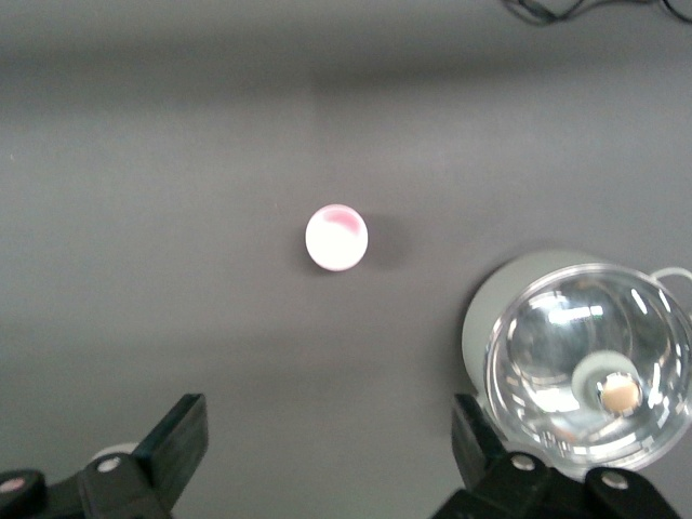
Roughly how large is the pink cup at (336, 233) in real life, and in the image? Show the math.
Physical size: about 8.2 cm
Endpoints: (336, 204), (336, 270)
Apparent size = 270 - 204 = 66 px
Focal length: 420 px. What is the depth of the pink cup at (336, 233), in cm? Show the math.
Depth = focal length * physical size / apparent size = 420 * 8.2 / 66 = 52.2 cm
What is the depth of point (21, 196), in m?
0.606
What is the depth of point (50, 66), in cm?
58.1
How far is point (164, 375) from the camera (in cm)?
63.1
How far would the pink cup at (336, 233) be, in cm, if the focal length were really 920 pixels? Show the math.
Depth = focal length * physical size / apparent size = 920 * 8.2 / 66 = 114.3 cm
